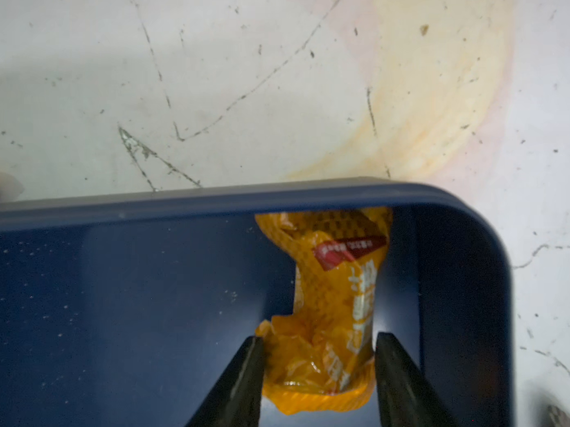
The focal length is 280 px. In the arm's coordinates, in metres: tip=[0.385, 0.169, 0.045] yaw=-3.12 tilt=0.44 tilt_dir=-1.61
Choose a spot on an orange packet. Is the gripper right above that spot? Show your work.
Orange packet: pixel (327, 314)
Where the gripper would land: (317, 343)
Gap right in the picture ≈ 0.004 m
Gap up in the picture ≈ 0.010 m
Picture right, in the arm's axes = (cos(yaw), sin(yaw)) = (cos(-3.12), sin(-3.12)) = (-1.000, -0.022)
Picture up, in the arm's axes = (-sin(yaw), cos(yaw)) = (0.022, -1.000)
Move = gap right × picture right + gap up × picture up = 0.004 × (-1.000, -0.022) + 0.010 × (0.022, -1.000) = (-0.004, -0.010) m
Target = tip + move = (0.385, 0.169) + (-0.004, -0.010) = (0.381, 0.159) m
Distance to move = √((-0.004)² + (-0.010)²) = 0.011 m
Lined up (within 0.02 m)? 0.011 < 0.02, so yes
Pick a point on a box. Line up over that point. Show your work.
Box: pixel (119, 293)
Where the gripper would land: (317, 343)
Gap right in the picture ≈ -0.083 m
Gap up in the picture ≈ 0.010 m
Picture right, in the arm's axes = (cos(yaw), sin(yaw)) = (cos(-3.12), sin(-3.12)) = (-1.000, -0.022)
Picture up, in the arm's axes = (-sin(yaw), cos(yaw)) = (0.022, -1.000)
Move = gap right × picture right + gap up × picture up = -0.083 × (-1.000, -0.022) + 0.010 × (0.022, -1.000) = (0.083, -0.008) m
Target = tip + move = (0.385, 0.169) + (0.083, -0.008) = (0.468, 0.161) m
Distance to move = √(0.083² + (-0.008)²) = 0.083 m
Lined up to begin with (within 0.02 m)? 0.083 ≥ 0.02, so no
